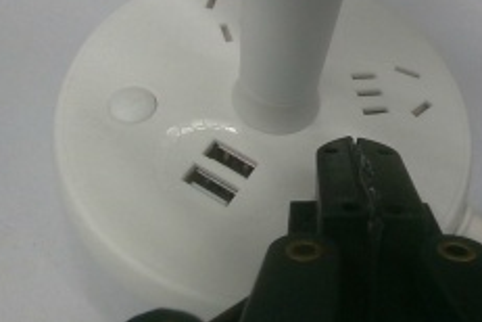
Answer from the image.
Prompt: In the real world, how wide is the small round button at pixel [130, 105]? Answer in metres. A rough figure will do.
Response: 0.01 metres

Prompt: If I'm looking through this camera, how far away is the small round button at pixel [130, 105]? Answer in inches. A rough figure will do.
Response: It's 5 inches away.

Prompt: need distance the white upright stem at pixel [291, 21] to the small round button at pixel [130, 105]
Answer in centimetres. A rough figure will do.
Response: Estimated: 5 centimetres.

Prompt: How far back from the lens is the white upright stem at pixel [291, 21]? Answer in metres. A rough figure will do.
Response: It's roughly 0.09 metres from the lens.

